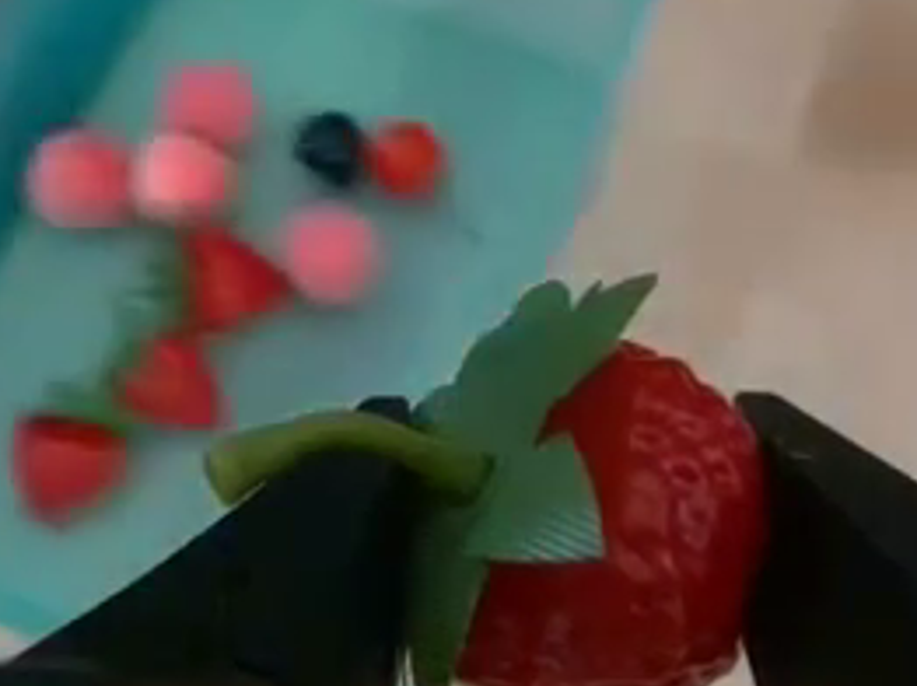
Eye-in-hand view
Viewing this image upside down (turned, not mirrored), which side of the red strawberry at pixel x=68, y=453 is the dark berry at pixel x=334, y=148 on, left or right? Left
Nudge the dark berry a little leftward in the picture: are the red strawberry at pixel x=68, y=453 and the dark berry then closer together or further apart? Closer together
